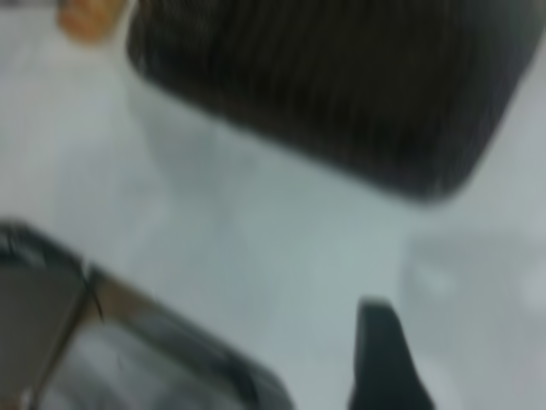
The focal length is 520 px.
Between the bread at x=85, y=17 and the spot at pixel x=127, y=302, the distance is 30.3cm.
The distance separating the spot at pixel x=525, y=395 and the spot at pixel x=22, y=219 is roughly 52.4cm.
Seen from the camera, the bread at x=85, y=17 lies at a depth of 55.3cm.
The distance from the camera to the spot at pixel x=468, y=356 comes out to 45.4cm.
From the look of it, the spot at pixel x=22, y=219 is 57.3cm from the camera.
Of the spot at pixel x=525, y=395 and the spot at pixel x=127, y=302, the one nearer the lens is the spot at pixel x=525, y=395.
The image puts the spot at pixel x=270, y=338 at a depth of 49.5cm.
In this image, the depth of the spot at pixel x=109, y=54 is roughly 56.7cm.
